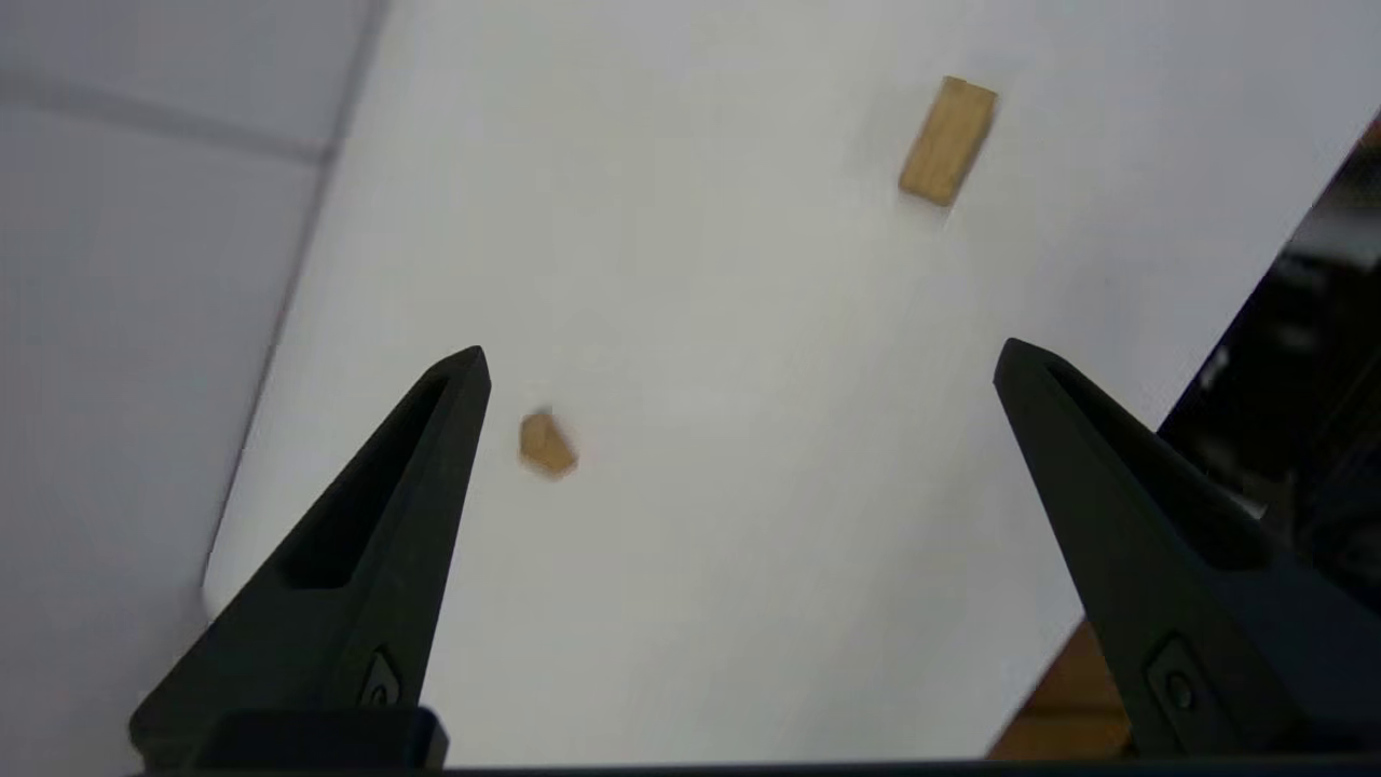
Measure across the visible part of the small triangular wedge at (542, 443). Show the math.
Real size ≈ 5.0 cm
Opposite edges: (525, 414), (561, 476)
Apparent size = √((561 - 525)² + (476 - 414)²) = 72 px
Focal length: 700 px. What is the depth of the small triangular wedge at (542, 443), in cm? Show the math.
Depth = focal length × real size / apparent size = 700 × 5.0 / 72 = 48.6 cm
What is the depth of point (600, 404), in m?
0.48
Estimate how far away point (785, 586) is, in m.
0.46
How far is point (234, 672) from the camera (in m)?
0.06
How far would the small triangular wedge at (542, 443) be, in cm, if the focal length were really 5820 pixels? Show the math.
Depth = focal length × real size / apparent size = 5820 × 5.0 / 72 = 404.2 cm
